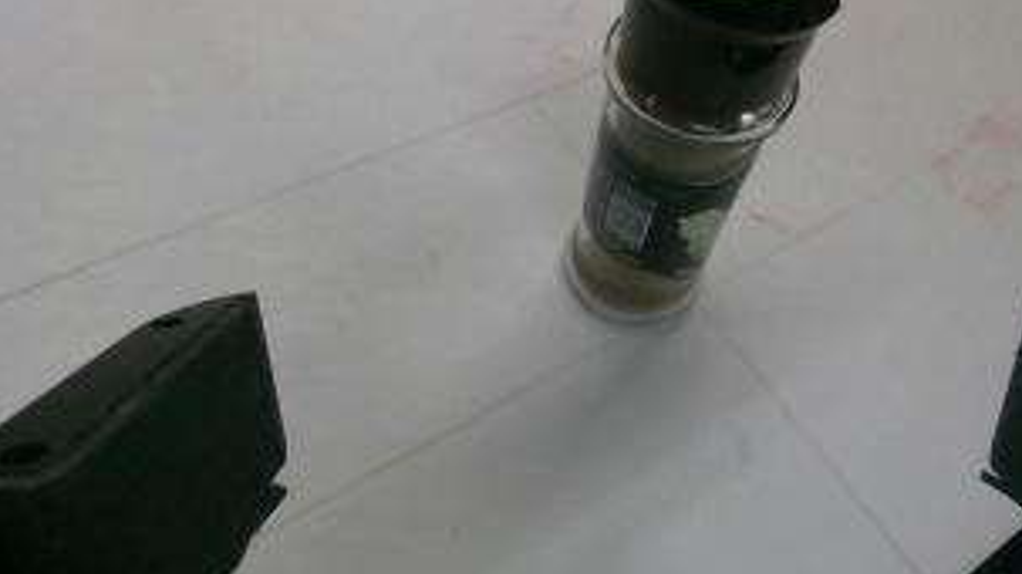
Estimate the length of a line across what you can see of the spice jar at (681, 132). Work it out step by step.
Physical size ≈ 3.5 cm
Opposite edges: (604, 98), (752, 164)
Size in pixels = sqrt((752 - 604)^2 + (164 - 98)^2) = 162 px
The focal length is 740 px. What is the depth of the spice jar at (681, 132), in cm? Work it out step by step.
Depth = focal length * physical size / size in pixels = 740 * 3.5 / 162 = 16.0 cm
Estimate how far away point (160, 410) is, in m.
0.07
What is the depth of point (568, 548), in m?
0.18
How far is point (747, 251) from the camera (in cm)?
23.2
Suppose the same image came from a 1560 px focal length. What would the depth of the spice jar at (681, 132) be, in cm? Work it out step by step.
Depth = focal length * physical size / size in pixels = 1560 * 3.5 / 162 = 33.7 cm
